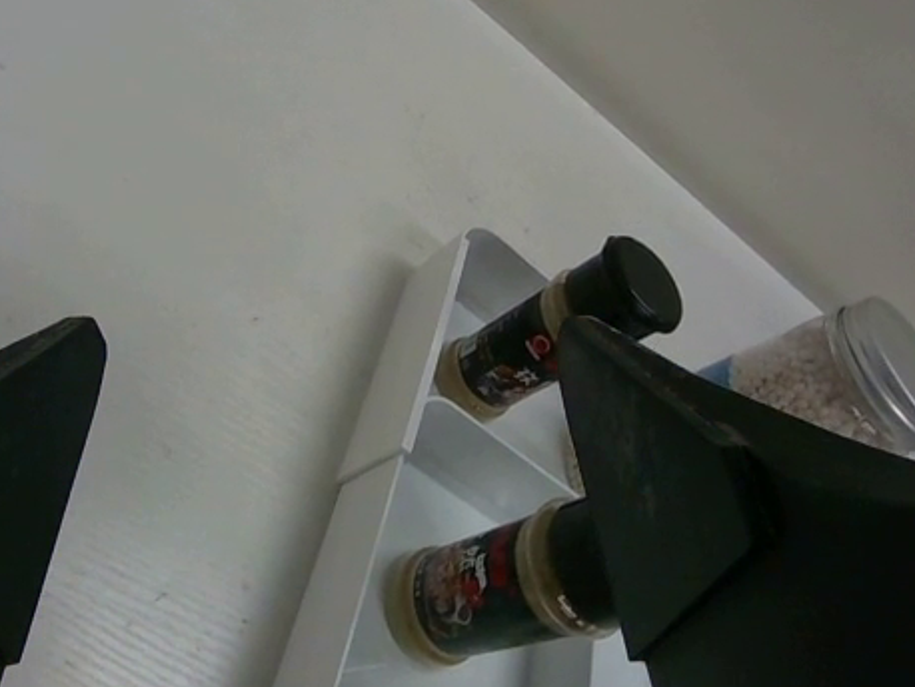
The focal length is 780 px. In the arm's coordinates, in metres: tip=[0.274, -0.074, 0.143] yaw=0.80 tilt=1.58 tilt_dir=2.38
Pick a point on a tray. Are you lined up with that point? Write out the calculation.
Tray: at (396, 388)
Spot straight below the gripper: (71, 532)
Gap right in the image ≈ 0.101 m
Gap up in the image ≈ 0.069 m
Image right, in the arm's axes = (cos(yaw), sin(yaw)) = (cos(0.80), sin(0.80)) = (0.697, 0.717)
Image up, in the arm's axes = (-sin(yaw), cos(yaw)) = (-0.717, 0.697)
Move = gap right × image right + gap up × image up = 0.101 × (0.697, 0.717) + 0.069 × (-0.717, 0.697) = (0.021, 0.121) m
Target = tip + move = (0.274, -0.074) + (0.021, 0.121) = (0.295, 0.047) m
Distance to move = √(0.021² + 0.121²) = 0.123 m
Lined up (within 0.02 m)? 0.123 ≥ 0.02, so no
